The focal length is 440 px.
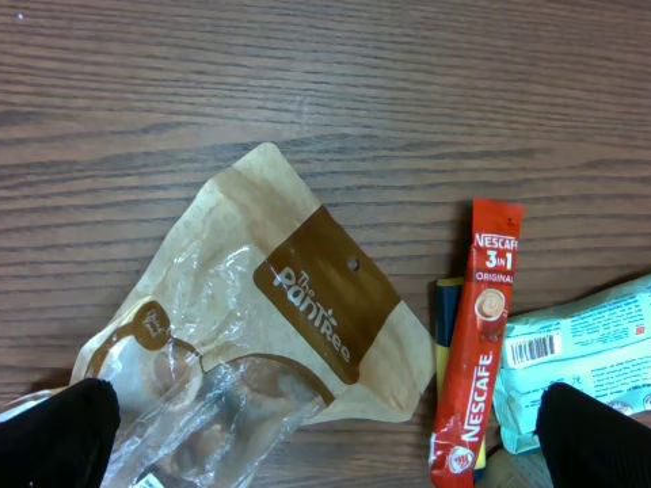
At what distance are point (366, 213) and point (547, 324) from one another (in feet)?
0.373

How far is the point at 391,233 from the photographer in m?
0.240

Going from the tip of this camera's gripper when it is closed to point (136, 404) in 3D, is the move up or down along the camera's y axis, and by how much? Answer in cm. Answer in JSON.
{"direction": "down", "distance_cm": 4.3}

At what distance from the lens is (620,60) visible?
0.796ft

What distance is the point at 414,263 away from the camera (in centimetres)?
24.3

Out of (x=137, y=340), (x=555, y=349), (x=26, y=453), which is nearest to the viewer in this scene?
(x=26, y=453)

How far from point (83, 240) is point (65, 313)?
0.129 ft

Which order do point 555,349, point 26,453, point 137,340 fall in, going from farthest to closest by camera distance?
1. point 555,349
2. point 137,340
3. point 26,453

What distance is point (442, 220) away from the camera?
0.242 metres

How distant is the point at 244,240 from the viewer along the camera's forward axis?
0.200 metres

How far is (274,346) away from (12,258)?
0.461 ft

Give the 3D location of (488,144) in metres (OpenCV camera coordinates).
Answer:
(0.090, -0.055, 0.240)

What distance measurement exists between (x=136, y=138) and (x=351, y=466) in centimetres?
21.5

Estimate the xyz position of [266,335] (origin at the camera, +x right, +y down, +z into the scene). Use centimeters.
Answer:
(-2.7, 4.3, 20.5)

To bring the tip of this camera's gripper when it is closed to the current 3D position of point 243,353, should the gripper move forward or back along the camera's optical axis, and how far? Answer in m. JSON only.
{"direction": "forward", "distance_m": 0.114}

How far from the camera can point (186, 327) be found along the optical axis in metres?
0.208

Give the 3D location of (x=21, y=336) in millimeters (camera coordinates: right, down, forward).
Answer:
(-156, 48, 225)

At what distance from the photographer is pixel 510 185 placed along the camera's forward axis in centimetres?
24.4

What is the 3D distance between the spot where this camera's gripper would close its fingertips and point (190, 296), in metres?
0.129

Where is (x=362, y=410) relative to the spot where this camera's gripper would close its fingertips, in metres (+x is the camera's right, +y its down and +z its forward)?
(0.018, 0.050, 0.128)

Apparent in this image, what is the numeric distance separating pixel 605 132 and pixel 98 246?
283 mm

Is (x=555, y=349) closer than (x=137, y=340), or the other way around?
(x=137, y=340)

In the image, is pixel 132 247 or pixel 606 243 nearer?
pixel 132 247

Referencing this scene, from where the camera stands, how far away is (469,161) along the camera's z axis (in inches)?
9.45

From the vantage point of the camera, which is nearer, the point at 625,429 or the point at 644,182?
the point at 625,429

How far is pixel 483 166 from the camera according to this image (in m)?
0.241

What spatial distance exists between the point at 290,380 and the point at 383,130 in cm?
13.5
